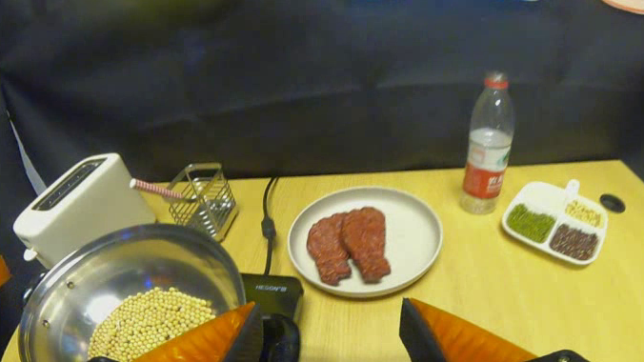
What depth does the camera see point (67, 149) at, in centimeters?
45.8
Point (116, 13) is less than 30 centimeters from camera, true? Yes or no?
No.
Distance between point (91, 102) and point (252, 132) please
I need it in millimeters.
373
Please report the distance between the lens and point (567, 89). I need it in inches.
16.0
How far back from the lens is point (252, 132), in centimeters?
55.3
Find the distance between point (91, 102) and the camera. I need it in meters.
0.490
